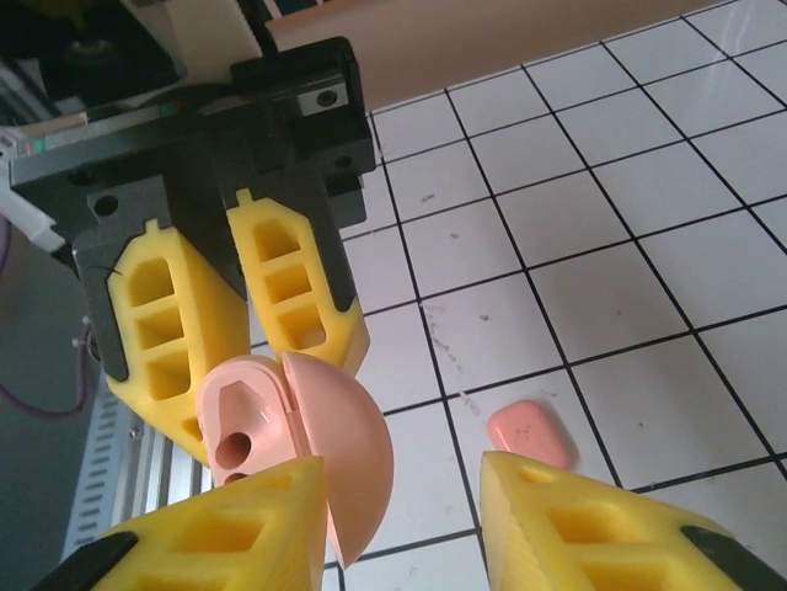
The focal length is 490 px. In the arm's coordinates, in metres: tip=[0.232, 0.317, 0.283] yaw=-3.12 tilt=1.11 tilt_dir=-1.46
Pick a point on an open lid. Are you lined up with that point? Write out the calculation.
Open lid: pixel (351, 457)
Going straight down, the gripper lands: below the picture
Error right in the picture: about -0.011 m
Error up in the picture: about 0.005 m
Picture right, in the arm's axes = (cos(yaw), sin(yaw)) = (cos(-3.12), sin(-3.12)) = (-1.000, -0.022)
Picture up, in the arm's axes = (-sin(yaw), cos(yaw)) = (0.022, -1.000)
Move = error right * picture right + error up * picture up = -0.011 * (-1.000, -0.022) + 0.005 * (0.022, -1.000) = (0.011, -0.005) m
New position = tip + move = (0.232, 0.317) + (0.011, -0.005) = (0.243, 0.312) m
Length of the move = sqrt(0.011^2 + (-0.005)^2) = 0.012 m
Lined up (within 0.02 m)? 0.012 < 0.02, so yes
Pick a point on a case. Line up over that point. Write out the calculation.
Case: pixel (240, 425)
Going straight down, the gripper lands: below the picture
Error right in the picture: about -0.039 m
Error up in the picture: about 0.016 m
Picture right, in the arm's axes = (cos(yaw), sin(yaw)) = (cos(-3.12), sin(-3.12)) = (-1.000, -0.022)
Picture up, in the arm's axes = (-sin(yaw), cos(yaw)) = (0.022, -1.000)
Move = error right * picture right + error up * picture up = -0.039 * (-1.000, -0.022) + 0.016 * (0.022, -1.000) = (0.039, -0.015) m
New position = tip + move = (0.232, 0.317) + (0.039, -0.015) = (0.271, 0.302) m
Length of the move = sqrt(0.039^2 + (-0.015)^2) = 0.042 m
Already lined up (within 0.02 m)? 0.042 >= 0.02, so no
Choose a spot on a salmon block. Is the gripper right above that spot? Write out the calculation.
Salmon block: pixel (531, 431)
Going straight down, the gripper lands: below the picture
Error right in the picture: about 0.049 m
Error up in the picture: about 0.101 m
Picture right, in the arm's axes = (cos(yaw), sin(yaw)) = (cos(-3.12), sin(-3.12)) = (-1.000, -0.022)
Picture up, in the arm's axes = (-sin(yaw), cos(yaw)) = (0.022, -1.000)
Move = error right * picture right + error up * picture up = 0.049 * (-1.000, -0.022) + 0.101 * (0.022, -1.000) = (-0.047, -0.102) m
New position = tip + move = (0.232, 0.317) + (-0.047, -0.102) = (0.185, 0.215) m
Length of the move = sqrt((-0.047)^2 + (-0.102)^2) = 0.112 m
Lined up (within 0.02 m)? 0.112 >= 0.02, so no
